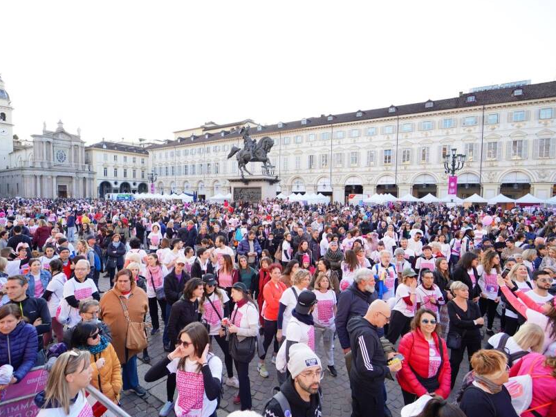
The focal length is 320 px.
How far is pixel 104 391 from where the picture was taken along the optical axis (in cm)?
303

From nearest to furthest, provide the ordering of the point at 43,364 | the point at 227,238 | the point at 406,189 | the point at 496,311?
the point at 43,364
the point at 496,311
the point at 227,238
the point at 406,189

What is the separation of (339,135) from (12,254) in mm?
44697

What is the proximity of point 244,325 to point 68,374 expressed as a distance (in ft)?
6.68

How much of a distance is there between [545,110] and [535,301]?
1603 inches

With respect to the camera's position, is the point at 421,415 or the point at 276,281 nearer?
the point at 421,415

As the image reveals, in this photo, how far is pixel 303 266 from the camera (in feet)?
22.6

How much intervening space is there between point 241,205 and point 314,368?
21.0 metres

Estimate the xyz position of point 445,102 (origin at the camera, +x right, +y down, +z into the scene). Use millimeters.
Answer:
(21839, -13931, 42986)

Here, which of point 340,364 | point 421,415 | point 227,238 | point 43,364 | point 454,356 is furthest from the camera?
point 227,238

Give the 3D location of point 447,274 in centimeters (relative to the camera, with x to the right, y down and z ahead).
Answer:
(314, 122, 607)

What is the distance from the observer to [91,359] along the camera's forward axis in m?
2.98

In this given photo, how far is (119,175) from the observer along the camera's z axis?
7217cm

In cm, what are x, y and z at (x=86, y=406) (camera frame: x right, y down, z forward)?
(-143, 148, 230)

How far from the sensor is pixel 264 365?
5.07 m

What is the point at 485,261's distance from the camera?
19.6 feet

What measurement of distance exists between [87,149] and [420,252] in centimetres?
7886

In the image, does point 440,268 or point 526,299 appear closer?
point 526,299

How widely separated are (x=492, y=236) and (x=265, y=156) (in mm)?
16435

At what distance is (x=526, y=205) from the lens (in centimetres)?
3030

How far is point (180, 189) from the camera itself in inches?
2521

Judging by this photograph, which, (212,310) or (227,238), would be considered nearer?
(212,310)

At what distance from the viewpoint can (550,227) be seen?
1188 centimetres
